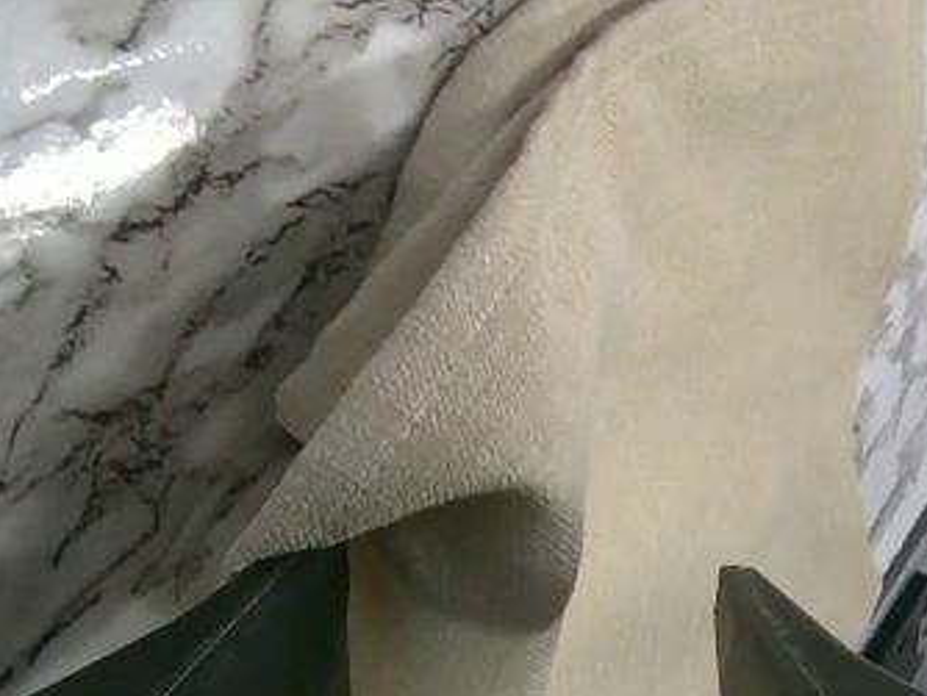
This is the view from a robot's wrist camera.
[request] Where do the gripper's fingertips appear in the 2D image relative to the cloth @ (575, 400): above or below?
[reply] Below.
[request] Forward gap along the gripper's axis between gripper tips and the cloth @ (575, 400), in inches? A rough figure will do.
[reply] 1 in.
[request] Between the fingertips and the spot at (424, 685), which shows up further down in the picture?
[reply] The spot at (424, 685).
